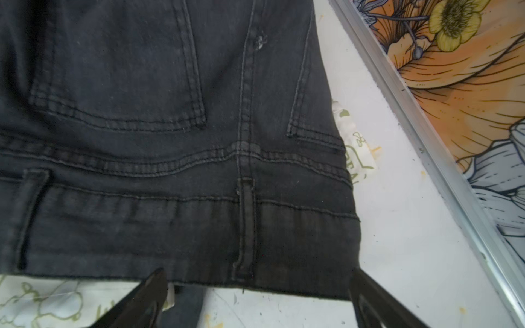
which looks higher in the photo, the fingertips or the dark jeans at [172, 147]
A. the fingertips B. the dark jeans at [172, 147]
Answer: B. the dark jeans at [172, 147]
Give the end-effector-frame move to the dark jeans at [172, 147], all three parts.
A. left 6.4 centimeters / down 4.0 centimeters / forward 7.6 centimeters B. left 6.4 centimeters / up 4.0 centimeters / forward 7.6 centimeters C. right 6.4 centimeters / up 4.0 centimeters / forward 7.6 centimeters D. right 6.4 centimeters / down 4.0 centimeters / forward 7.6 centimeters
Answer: B. left 6.4 centimeters / up 4.0 centimeters / forward 7.6 centimeters
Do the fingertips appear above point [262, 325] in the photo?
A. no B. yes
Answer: B. yes
